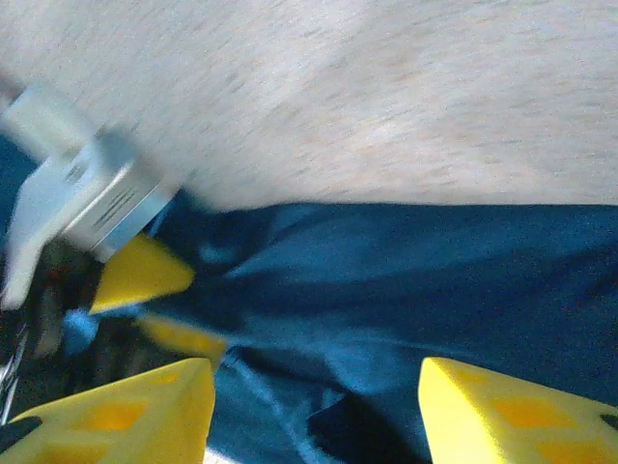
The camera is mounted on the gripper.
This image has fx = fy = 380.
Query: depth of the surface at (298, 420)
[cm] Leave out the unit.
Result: 22
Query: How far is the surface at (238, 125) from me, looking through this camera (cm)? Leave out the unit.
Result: 26
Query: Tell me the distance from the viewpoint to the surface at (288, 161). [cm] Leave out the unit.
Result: 24
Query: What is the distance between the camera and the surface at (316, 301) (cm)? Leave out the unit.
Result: 22
